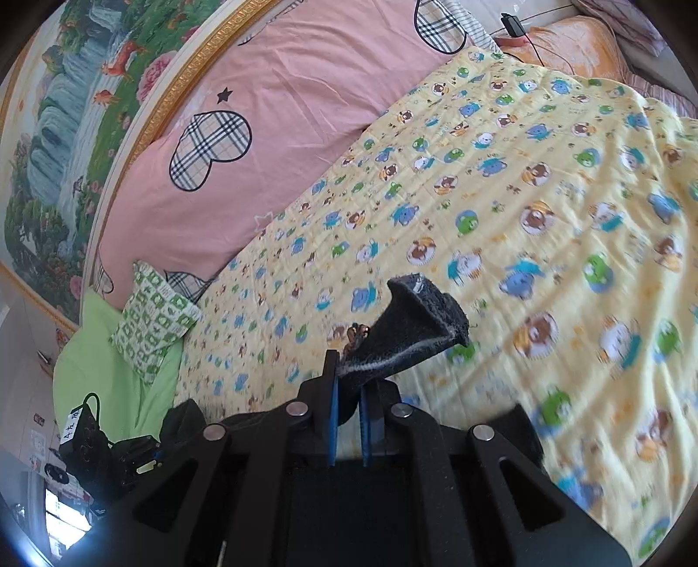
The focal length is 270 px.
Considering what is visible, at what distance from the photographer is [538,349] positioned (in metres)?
0.131

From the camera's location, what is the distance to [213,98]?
439 millimetres

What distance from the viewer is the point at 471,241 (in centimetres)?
21.5

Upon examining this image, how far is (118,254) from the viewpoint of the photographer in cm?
55.3

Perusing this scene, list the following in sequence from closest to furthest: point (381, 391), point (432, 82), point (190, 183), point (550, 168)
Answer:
1. point (381, 391)
2. point (550, 168)
3. point (432, 82)
4. point (190, 183)

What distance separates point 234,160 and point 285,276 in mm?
285

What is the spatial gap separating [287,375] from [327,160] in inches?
16.18

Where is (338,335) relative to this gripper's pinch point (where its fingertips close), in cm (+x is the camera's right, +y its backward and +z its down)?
(-0.9, -15.7, 1.5)

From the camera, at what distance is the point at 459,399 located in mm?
155

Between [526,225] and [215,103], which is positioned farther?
[215,103]

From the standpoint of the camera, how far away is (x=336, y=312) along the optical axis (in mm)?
307

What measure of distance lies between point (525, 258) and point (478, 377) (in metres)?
0.095

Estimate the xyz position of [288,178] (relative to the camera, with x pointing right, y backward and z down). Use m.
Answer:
(-0.121, -0.519, -0.227)

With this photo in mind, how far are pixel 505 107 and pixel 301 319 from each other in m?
0.403

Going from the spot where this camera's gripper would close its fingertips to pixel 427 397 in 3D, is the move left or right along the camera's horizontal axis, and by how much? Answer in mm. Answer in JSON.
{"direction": "right", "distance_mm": 56}

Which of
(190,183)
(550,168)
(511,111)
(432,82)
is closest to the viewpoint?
(550,168)

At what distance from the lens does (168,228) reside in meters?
0.534

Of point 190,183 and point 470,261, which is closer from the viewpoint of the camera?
point 470,261

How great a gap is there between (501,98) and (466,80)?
4.68 inches

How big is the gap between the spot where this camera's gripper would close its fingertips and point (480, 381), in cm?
9.2

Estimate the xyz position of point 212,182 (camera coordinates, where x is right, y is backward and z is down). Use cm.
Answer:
(-28.7, -49.4, -22.5)

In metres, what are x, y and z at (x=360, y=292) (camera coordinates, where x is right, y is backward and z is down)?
(0.015, -0.290, 0.006)

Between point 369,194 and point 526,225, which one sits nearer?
point 526,225

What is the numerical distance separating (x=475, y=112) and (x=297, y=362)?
41.5cm

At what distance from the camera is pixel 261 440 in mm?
62

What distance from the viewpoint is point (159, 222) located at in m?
0.521

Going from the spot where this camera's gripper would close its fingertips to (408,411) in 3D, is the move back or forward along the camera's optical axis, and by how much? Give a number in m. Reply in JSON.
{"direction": "back", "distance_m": 0.051}
